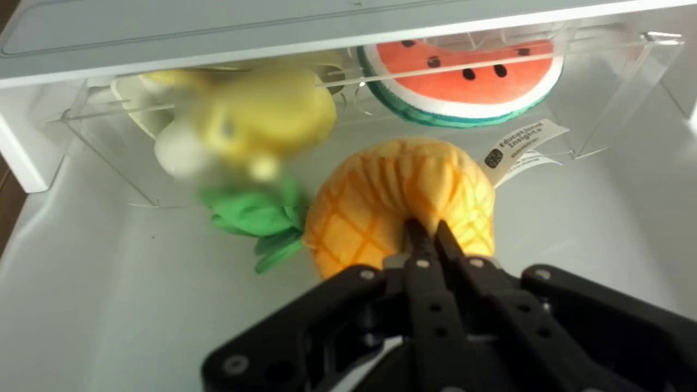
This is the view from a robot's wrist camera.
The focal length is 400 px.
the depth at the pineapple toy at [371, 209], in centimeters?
Looks like 16.7 cm.
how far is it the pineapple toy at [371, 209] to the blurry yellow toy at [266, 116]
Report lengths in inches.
Roughly 3.7 in in a straight line.
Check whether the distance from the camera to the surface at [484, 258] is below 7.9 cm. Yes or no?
No
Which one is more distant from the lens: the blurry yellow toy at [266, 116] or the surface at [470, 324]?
Looks like the blurry yellow toy at [266, 116].
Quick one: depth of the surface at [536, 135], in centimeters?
19.8 cm or so.
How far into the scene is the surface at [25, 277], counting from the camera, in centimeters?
About 24.9 cm.
